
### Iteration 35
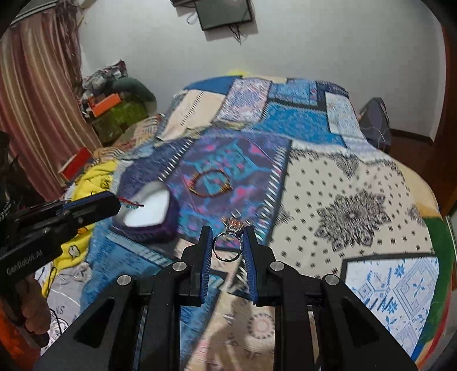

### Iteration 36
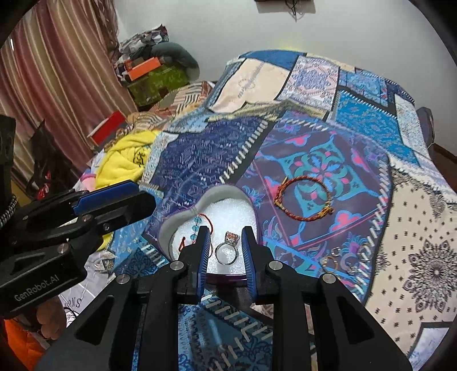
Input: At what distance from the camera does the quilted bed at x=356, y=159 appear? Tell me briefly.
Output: It's about 18.3 centimeters away.
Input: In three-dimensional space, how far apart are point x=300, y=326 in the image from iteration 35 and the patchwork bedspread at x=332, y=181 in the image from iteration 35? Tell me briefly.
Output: It comes to 25.2 centimeters.
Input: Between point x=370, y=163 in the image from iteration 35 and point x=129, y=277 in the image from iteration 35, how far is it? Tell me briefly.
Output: Around 34.8 centimeters.
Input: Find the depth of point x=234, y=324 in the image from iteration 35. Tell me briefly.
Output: Depth: 13.9 centimeters.
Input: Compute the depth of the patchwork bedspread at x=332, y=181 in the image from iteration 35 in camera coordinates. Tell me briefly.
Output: That's 24.9 centimeters.
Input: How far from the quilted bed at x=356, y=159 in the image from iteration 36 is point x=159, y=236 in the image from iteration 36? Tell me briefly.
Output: About 25.6 centimeters, straight-line.
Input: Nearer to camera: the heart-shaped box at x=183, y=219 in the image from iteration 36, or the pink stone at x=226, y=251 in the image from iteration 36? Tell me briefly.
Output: The closer one is the pink stone.
